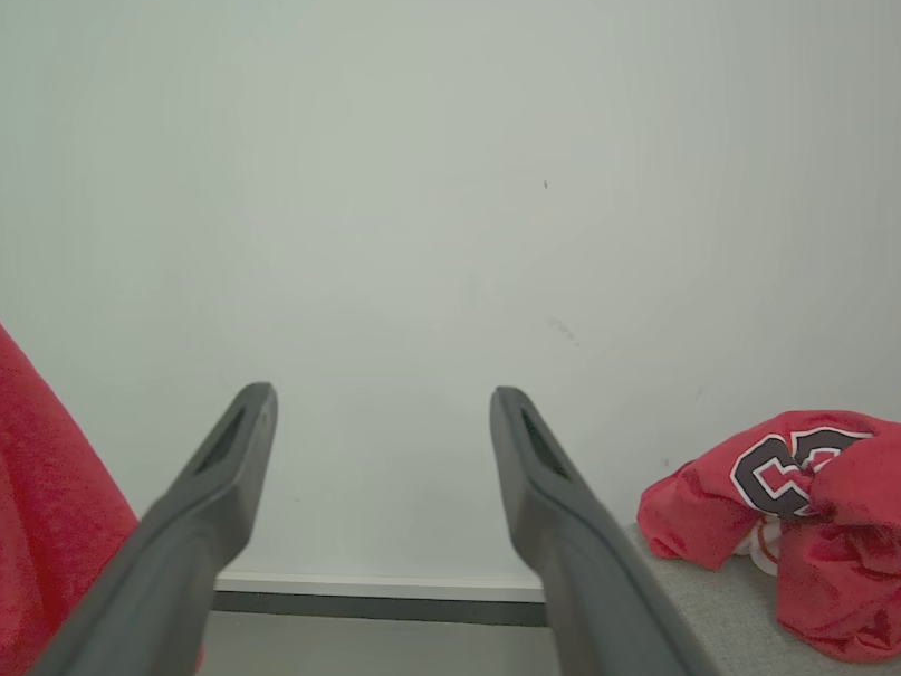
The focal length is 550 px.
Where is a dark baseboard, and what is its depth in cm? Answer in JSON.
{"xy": [523, 615], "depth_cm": 76.3}
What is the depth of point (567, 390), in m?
0.657
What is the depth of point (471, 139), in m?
0.584
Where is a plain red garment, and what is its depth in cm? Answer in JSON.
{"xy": [845, 494], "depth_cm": 27.1}
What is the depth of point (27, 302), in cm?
72.3
